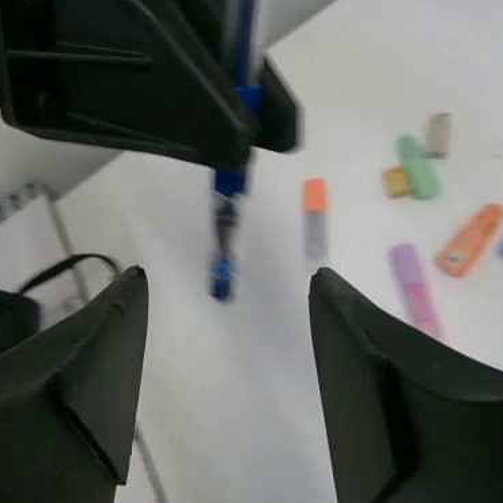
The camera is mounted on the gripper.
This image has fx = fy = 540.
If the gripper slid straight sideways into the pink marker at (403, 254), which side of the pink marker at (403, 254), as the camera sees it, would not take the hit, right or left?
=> right
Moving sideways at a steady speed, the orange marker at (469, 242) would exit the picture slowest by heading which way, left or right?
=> left
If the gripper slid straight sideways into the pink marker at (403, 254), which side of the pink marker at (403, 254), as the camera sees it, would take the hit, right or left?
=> left
